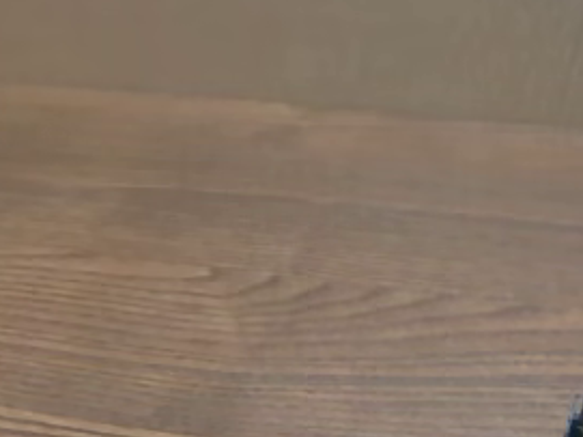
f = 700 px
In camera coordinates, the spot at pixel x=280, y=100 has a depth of 625 millimeters.
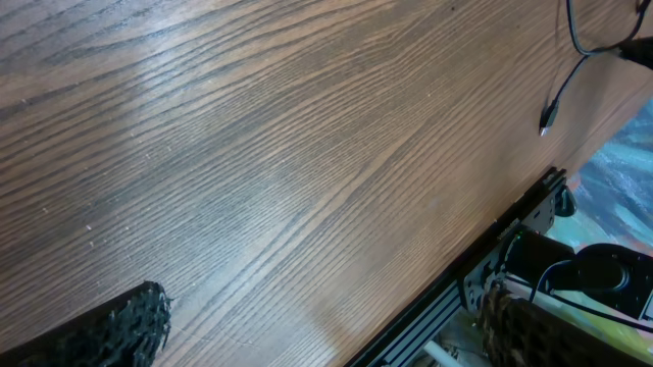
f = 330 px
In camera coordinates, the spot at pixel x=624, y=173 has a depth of 845 millimeters.
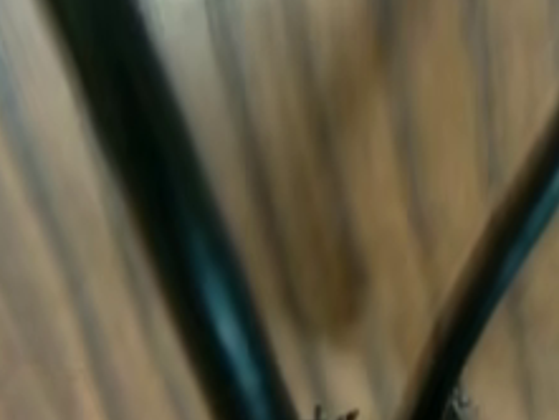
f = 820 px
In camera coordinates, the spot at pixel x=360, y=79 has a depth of 99 millimeters.
